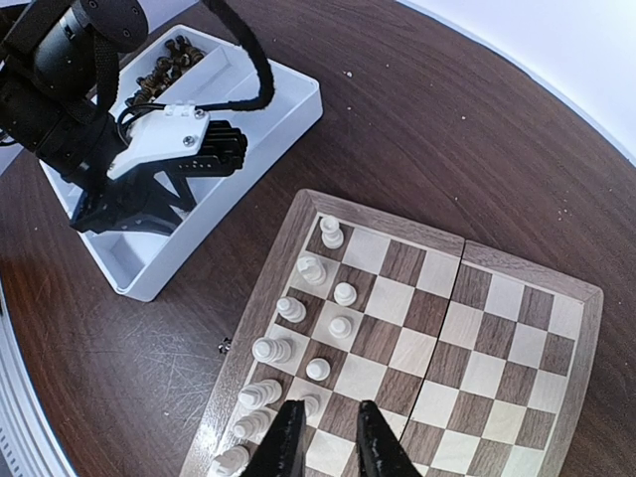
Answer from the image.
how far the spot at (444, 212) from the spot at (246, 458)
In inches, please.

10.3 in

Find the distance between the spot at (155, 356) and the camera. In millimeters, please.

268 mm

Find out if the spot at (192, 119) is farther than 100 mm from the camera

yes

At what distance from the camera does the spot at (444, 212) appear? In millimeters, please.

289 mm

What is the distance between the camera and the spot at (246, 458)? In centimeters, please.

20.8 cm

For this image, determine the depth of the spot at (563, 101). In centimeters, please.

32.3 cm

